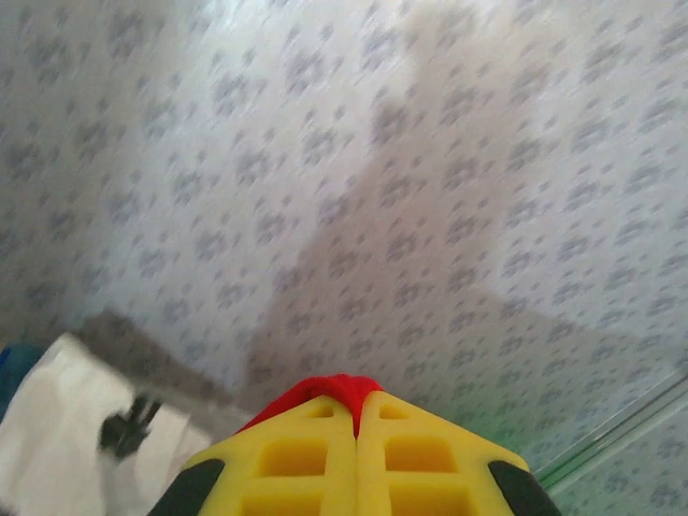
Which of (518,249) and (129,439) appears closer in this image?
(129,439)

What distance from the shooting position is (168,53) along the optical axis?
446mm

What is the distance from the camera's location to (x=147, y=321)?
0.635 meters

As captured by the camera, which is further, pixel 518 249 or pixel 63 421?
pixel 518 249

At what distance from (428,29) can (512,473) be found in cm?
49.1

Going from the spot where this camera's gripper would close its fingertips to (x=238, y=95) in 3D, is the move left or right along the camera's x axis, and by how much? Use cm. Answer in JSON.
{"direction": "left", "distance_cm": 12.7}

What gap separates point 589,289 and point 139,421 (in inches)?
27.56

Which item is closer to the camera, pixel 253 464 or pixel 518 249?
pixel 253 464

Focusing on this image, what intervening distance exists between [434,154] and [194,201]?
0.313m

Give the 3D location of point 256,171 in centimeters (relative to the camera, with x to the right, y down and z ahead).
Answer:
(-11.6, -10.9, 52.6)

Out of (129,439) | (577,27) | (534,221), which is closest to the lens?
(577,27)

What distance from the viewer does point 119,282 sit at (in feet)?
1.946

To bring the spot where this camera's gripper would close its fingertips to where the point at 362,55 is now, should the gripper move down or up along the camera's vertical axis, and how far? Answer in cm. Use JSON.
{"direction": "up", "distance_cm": 26.0}

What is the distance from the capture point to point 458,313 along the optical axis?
68.3 centimetres

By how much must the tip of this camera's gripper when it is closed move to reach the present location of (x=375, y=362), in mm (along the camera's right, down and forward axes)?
(44, 144, 632)

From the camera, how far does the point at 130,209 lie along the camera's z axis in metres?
0.537

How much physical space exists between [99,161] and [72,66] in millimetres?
106

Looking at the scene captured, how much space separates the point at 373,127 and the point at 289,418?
1.554 ft

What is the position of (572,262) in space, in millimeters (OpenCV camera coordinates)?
(346, 6, 649)

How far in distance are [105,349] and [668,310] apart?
3.083 ft

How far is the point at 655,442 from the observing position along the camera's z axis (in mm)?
822

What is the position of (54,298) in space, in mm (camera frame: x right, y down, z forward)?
(-422, 57, 597)

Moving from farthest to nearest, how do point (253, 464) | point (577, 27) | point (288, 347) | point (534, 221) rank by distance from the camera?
point (288, 347)
point (534, 221)
point (577, 27)
point (253, 464)

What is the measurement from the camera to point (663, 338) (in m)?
0.760

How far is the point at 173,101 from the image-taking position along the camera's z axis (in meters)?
0.473

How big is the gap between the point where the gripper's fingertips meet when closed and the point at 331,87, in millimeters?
452

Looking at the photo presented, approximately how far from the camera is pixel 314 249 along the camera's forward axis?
0.595m
